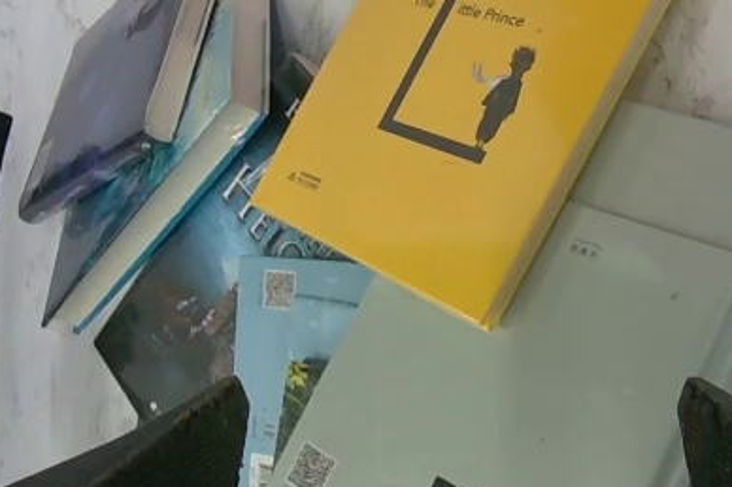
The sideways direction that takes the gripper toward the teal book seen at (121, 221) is left.
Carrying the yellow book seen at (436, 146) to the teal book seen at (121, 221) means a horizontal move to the left in the frame.
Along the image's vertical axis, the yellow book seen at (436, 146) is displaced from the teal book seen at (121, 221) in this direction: up.
